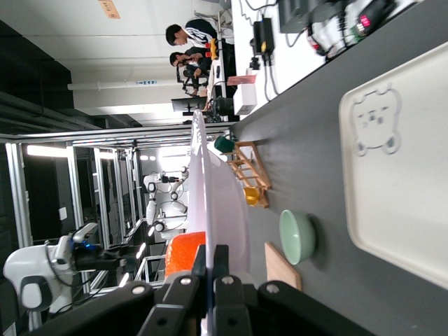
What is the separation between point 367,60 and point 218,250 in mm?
416

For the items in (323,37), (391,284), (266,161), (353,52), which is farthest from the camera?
(266,161)

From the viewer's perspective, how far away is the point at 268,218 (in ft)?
3.478

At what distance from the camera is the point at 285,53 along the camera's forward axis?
0.787 metres

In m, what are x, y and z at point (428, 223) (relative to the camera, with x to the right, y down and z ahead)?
(0.250, 0.068, 0.332)

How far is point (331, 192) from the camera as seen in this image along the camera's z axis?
0.567 metres

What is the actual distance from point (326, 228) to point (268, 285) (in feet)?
1.754

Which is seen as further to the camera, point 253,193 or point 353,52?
point 253,193

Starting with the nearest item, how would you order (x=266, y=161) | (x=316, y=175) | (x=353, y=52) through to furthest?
1. (x=353, y=52)
2. (x=316, y=175)
3. (x=266, y=161)

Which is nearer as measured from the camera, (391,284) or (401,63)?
(401,63)

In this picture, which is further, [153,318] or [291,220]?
[291,220]

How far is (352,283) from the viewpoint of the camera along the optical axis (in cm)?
51.2

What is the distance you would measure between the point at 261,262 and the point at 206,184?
1155 millimetres

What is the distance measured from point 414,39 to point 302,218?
16.83 inches

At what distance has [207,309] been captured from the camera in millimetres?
129

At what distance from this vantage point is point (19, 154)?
1.348 m

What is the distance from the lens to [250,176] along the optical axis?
1102mm

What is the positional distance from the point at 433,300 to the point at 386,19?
1.265ft

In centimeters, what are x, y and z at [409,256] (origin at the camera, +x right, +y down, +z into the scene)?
(24.8, 11.8, 36.2)

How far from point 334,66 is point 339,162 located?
187 mm

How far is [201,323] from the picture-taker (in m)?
0.124

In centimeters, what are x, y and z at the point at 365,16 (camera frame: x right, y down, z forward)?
(21.0, -23.2, 40.7)

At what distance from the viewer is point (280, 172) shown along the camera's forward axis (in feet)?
2.876
